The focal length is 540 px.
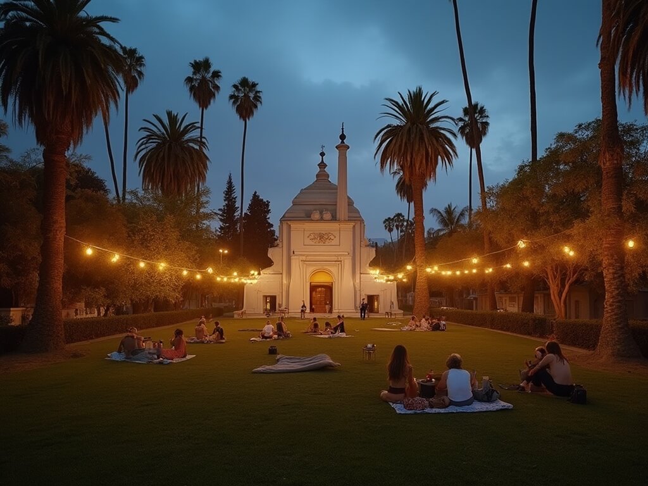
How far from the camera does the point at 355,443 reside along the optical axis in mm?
7512

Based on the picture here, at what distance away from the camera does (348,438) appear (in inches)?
306

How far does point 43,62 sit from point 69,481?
644 inches

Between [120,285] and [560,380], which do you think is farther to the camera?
[120,285]

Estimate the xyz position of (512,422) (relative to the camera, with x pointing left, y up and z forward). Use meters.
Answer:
(-3.05, -2.90, 8.79)

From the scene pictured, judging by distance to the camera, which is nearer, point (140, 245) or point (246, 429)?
point (246, 429)

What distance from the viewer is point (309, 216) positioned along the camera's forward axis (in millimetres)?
56500

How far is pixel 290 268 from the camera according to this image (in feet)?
177

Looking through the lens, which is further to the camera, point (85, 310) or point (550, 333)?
point (85, 310)

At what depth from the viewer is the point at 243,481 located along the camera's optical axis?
601 centimetres

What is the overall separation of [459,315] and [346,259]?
15485mm

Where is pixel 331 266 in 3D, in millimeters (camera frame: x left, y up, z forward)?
(-786, -2357, 53938)

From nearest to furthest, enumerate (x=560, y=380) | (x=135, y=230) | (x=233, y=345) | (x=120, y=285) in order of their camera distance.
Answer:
1. (x=560, y=380)
2. (x=233, y=345)
3. (x=120, y=285)
4. (x=135, y=230)

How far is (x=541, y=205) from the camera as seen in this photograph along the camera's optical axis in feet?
87.2

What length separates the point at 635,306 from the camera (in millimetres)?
36375

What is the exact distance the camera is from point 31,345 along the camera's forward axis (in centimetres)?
1839

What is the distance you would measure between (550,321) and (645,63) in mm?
13521

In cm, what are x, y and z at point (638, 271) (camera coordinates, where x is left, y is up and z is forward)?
(-1396, -125, 2408)

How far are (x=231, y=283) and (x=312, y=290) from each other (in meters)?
8.77

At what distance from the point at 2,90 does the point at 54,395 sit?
12.2 metres

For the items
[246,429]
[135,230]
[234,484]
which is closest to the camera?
[234,484]

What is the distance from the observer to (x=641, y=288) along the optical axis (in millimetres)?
34656

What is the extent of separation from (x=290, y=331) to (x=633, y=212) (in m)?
18.6
